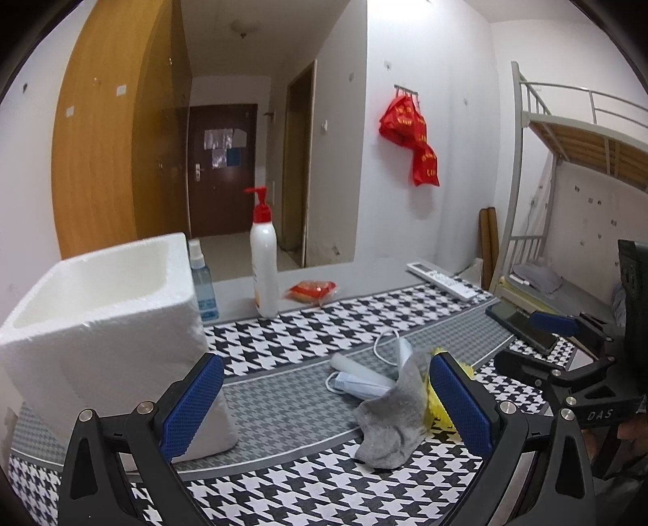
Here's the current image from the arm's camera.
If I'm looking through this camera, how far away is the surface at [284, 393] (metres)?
0.256 metres
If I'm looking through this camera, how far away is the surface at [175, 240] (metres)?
0.221 metres
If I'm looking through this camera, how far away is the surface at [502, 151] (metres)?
1.731 metres
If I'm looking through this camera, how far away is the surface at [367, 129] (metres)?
1.223 metres
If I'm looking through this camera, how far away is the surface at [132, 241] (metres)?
1.034 metres
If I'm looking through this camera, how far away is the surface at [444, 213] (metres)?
1.726 metres
